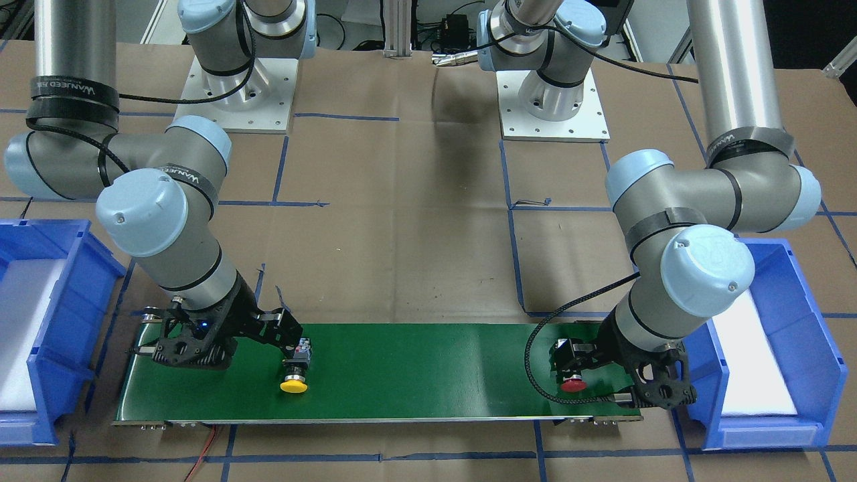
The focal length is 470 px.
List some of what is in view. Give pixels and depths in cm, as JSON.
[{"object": "aluminium frame post", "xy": [398, 14], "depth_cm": 108.9}]
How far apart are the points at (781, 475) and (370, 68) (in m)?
1.163
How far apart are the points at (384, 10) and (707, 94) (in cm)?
79.7
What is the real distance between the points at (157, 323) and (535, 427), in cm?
63.6
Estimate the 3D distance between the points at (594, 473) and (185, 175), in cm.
72.1
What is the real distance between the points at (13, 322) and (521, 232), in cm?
91.5
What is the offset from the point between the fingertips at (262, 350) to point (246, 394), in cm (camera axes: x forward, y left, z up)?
2.6, 3.5, -7.3
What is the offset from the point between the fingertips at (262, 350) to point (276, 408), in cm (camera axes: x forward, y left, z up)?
1.4, -1.6, -8.9
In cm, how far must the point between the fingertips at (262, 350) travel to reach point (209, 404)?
11.8
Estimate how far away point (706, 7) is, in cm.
54.2
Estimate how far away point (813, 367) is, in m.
0.748
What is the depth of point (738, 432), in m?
0.721
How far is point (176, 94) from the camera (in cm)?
109.7
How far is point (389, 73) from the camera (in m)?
1.159
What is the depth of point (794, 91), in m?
1.220
